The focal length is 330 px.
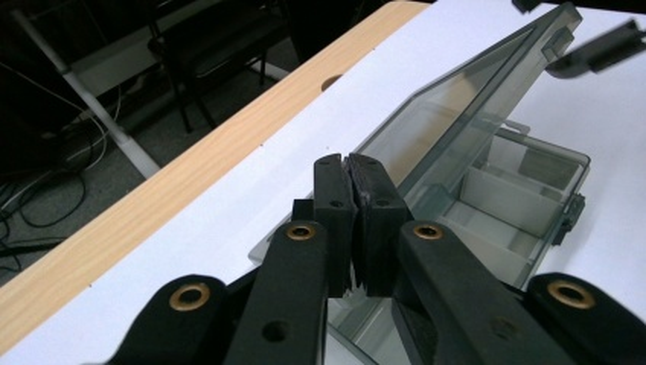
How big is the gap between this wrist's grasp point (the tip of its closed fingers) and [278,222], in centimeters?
18.4

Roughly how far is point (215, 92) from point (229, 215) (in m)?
1.540

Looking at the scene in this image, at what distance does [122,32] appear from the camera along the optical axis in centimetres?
140.5

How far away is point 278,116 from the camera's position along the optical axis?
0.419m

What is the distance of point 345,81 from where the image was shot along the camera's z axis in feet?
1.306

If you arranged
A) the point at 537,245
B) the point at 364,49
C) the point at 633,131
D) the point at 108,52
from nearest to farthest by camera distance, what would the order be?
the point at 537,245 → the point at 633,131 → the point at 364,49 → the point at 108,52

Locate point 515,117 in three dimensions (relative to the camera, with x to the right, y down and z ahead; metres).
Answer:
(0.184, -0.062, 0.313)

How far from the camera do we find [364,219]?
83mm

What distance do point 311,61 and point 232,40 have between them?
26.96 inches

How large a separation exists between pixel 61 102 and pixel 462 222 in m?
1.802

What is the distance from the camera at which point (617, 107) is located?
30.0 cm

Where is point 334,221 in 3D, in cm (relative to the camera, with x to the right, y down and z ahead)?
(0.3, 1.0, 8.3)

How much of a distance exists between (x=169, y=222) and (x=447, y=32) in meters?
0.406

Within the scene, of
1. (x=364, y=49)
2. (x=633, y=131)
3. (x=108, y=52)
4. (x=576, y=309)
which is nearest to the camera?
(x=576, y=309)

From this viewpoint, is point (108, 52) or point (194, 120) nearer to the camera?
point (108, 52)

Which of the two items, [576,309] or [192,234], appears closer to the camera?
[576,309]

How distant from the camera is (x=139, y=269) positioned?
28.0 centimetres

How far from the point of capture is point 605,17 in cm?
39.2

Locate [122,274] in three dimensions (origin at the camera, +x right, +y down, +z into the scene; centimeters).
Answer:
(-17.1, 7.9, 28.0)

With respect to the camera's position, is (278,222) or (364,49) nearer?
(278,222)

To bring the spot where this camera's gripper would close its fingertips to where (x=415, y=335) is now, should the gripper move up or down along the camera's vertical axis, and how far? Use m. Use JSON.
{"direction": "down", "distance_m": 0.031}

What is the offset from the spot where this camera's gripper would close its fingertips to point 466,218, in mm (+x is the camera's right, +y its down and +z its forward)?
(102, 26, 144)

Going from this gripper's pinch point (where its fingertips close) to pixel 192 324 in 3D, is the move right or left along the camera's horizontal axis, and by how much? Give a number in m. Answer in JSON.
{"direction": "left", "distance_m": 0.031}

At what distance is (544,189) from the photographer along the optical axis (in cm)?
25.6

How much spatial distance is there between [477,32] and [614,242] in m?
0.305

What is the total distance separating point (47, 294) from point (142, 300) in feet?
0.397

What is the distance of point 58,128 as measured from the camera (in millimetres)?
1552
